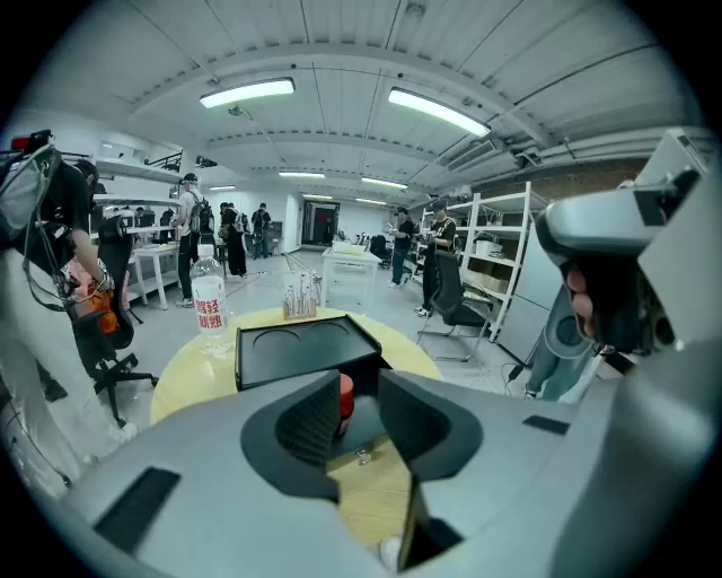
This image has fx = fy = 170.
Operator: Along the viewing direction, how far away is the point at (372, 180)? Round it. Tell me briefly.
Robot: The camera is 4.0 metres from the point at (372, 180).
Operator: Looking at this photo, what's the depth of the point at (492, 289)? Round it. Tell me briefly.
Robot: It's about 1.9 metres away.
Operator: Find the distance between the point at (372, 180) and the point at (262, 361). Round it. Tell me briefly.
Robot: They're about 4.8 metres apart.
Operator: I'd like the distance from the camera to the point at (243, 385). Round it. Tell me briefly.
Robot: Close to 0.2 metres.
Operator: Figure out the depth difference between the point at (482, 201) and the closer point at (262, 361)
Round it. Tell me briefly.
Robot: My estimate is 1.9 metres.
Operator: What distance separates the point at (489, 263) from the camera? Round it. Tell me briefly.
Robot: About 2.5 metres.
